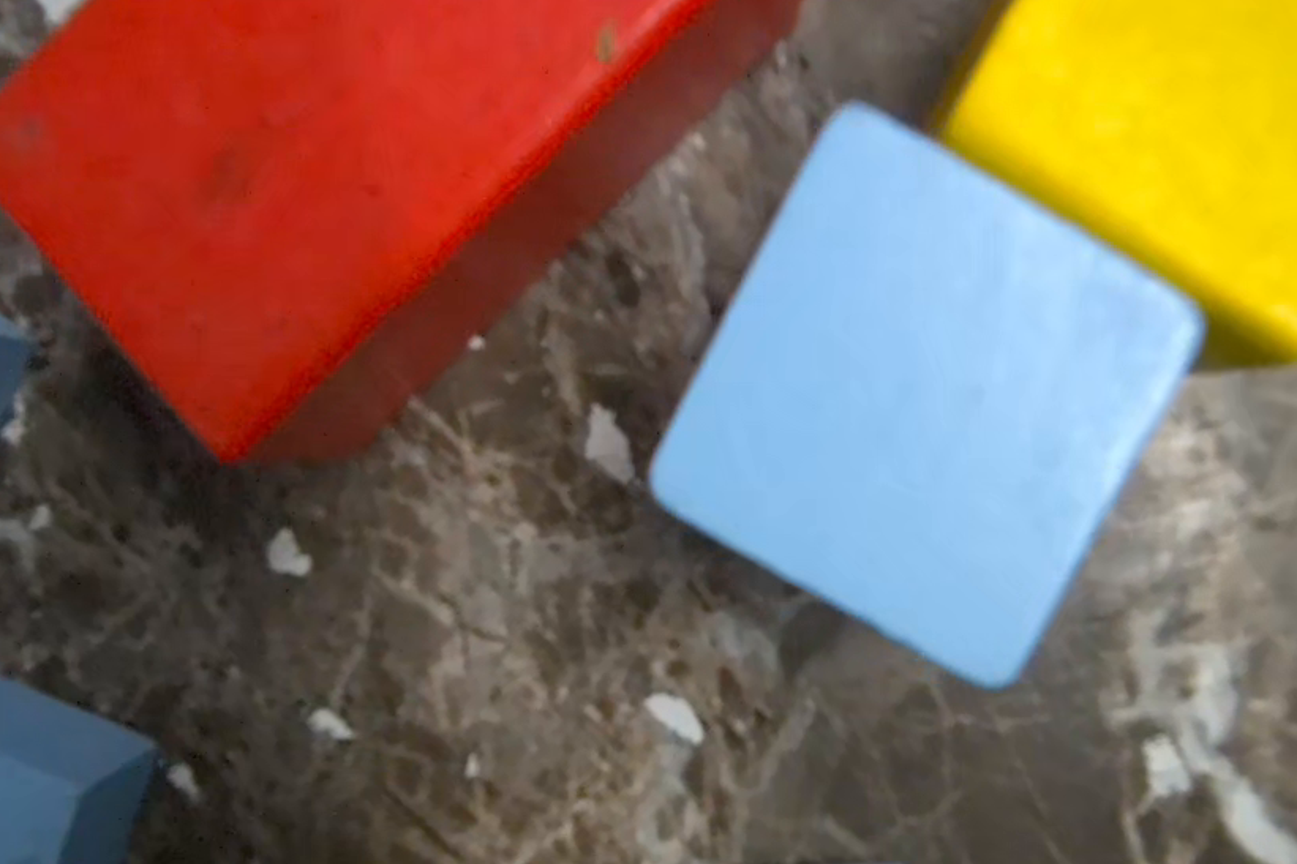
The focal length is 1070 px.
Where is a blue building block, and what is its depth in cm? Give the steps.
Location: (942, 376)
Endpoints: (738, 293), (1112, 501)
Size in pixels = sqrt((1112 - 738)^2 + (501 - 293)^2) = 428 px
Actual size ≈ 3.0 cm
Distance from the camera = focal length * actual size / size in pixels = 1070 * 3.0 / 428 = 7.5 cm
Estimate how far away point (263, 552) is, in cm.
10.7
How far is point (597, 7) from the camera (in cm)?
7.4
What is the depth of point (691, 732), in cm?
10.8
